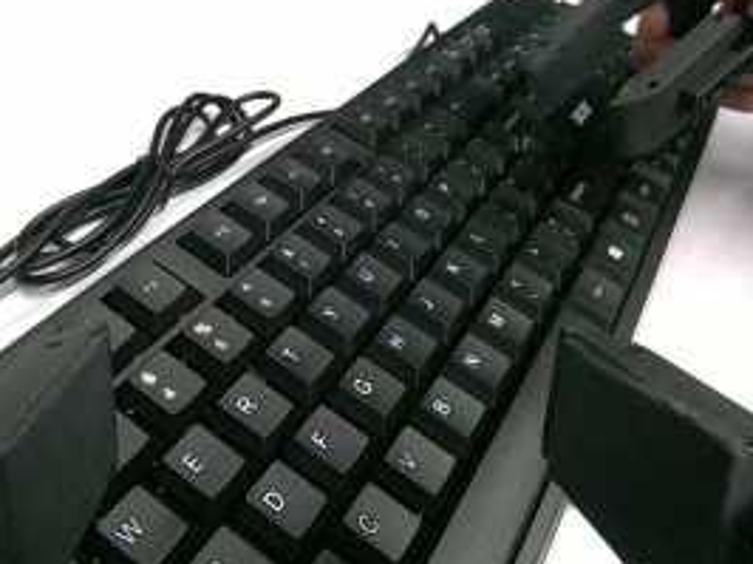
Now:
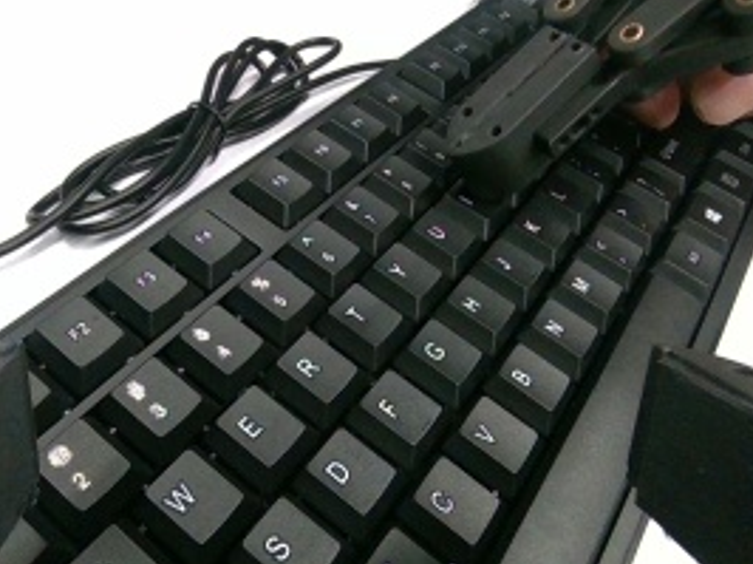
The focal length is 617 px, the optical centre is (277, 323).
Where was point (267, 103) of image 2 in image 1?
[213, 154]
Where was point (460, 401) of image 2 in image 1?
[386, 430]
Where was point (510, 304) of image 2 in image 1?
[432, 340]
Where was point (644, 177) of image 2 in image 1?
[554, 218]
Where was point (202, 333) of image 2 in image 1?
[149, 376]
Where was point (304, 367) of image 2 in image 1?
[243, 405]
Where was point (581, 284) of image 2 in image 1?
[496, 320]
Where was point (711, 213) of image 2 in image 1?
[614, 251]
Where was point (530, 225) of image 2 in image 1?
[451, 265]
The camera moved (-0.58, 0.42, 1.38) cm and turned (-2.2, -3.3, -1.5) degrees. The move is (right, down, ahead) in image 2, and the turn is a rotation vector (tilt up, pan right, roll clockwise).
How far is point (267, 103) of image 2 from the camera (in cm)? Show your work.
Same point in image 1: (213, 154)
Lens distortion: small
Corrected for the turn = (213, 154) rotated by (2.2, 3.3, 1.5) degrees = (253, 128)
Disparity in y = 128 − 103 = 25 px
Pixels from centre = 128 − 323 = -195 px
Depth = (focal length × move down − pixels from centre × move ahead) ÷ disparity = (617 × 0.42 − (-195) × 1.38) ÷ 25 = (259.14 − (-269.1)) ÷ 25 = 528.24 ÷ 25 = 21.1 cm
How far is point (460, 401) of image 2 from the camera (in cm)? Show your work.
Same point in image 1: (386, 430)
Lens distortion: small
Corrected for the turn = (386, 430) rotated by (2.2, 3.3, 1.5) degrees = (420, 410)
Disparity in x = 420 − 460 = -40 px
Pixels from centre = 420 − 277 = 143 px
Depth = (focal length × move right − pixels from centre × move ahead) ÷ disparity = (617 × (-0.58) − 143 × 1.38) ÷ (-40) = (-357.86 − 197.34) ÷ (-40) = -555.2 ÷ (-40) = 13.9 cm
